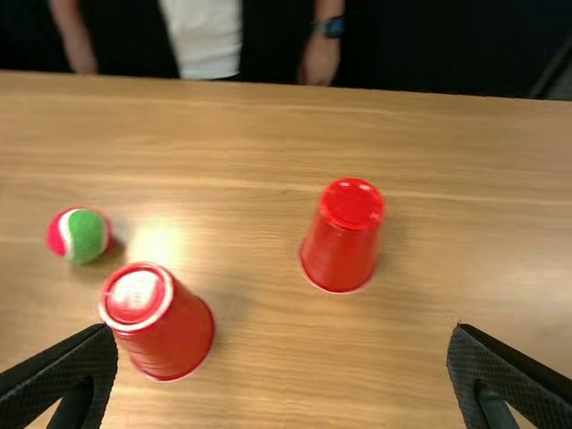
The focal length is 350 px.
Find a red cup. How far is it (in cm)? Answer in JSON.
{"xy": [162, 322], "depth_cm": 27.7}
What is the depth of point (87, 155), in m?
0.528
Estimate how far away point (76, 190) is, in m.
0.490
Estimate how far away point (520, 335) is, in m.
0.373
